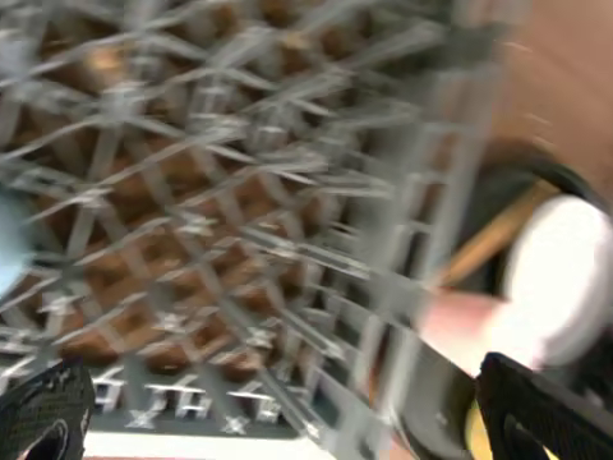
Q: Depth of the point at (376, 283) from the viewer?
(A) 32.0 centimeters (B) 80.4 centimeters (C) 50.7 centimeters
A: (A) 32.0 centimeters
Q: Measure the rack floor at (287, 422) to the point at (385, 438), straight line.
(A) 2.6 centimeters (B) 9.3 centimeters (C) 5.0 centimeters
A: (B) 9.3 centimeters
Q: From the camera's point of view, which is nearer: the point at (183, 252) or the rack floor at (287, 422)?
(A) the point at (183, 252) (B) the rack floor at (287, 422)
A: (A) the point at (183, 252)
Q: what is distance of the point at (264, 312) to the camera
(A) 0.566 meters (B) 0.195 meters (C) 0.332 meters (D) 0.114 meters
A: (C) 0.332 meters
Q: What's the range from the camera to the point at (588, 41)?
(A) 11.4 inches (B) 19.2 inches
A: (B) 19.2 inches
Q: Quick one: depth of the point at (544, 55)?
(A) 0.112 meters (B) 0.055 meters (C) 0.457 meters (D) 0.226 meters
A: (C) 0.457 meters
